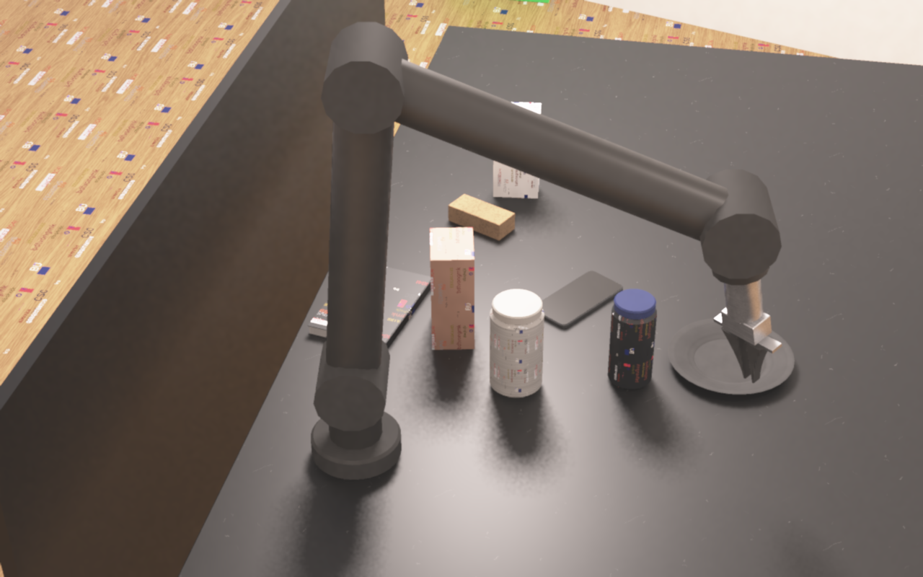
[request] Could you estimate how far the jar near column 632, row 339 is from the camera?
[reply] 2.21 m
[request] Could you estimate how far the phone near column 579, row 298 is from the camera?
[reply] 2.44 m
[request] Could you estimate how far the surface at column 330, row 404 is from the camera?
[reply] 2.04 m
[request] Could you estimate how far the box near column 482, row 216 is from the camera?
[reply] 2.60 m
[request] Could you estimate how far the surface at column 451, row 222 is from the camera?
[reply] 2.65 m
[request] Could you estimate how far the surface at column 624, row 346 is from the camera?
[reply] 2.22 m
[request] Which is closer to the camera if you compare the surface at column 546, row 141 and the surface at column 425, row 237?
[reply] the surface at column 546, row 141
